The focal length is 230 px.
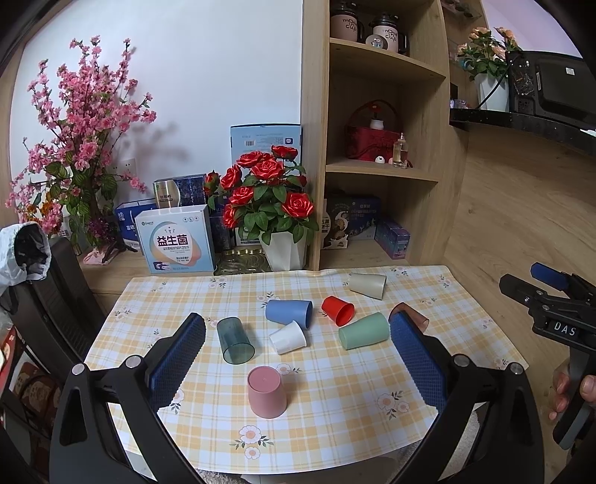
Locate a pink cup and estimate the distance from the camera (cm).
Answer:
(265,390), 30.0 cm

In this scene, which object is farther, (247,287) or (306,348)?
(247,287)

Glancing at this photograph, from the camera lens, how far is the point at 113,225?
833mm

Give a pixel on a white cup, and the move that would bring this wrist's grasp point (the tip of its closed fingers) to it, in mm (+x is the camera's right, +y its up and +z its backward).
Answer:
(287, 337), offset (-19, -157, -334)

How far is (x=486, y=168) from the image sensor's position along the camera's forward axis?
1.744 feet

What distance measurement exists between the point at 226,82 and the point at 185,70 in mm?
207

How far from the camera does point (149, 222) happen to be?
2.238 ft

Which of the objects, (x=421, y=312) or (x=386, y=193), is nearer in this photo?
(x=421, y=312)

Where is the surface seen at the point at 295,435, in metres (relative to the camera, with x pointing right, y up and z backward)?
(-0.002, -0.335, -0.306)

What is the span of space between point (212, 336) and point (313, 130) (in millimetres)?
642

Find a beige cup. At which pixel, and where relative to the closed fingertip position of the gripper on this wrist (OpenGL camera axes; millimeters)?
(368, 285), offset (209, -74, -507)

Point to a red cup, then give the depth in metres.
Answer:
(338, 309), 0.536 metres

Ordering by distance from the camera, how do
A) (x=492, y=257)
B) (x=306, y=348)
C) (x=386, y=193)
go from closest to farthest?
(x=306, y=348), (x=492, y=257), (x=386, y=193)

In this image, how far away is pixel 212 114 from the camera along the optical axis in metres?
0.792

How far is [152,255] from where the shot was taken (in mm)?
739

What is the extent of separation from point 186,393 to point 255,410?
0.510 ft

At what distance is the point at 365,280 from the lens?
2.121ft

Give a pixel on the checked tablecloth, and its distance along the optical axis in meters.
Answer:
(335, 420), 0.333 meters

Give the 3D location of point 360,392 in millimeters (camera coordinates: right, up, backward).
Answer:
(130, -296, -386)

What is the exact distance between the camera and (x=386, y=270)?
787mm

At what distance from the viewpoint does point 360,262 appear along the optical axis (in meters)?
0.882

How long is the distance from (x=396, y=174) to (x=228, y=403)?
736mm

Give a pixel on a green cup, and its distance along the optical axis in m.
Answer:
[363, 331], 0.473 m
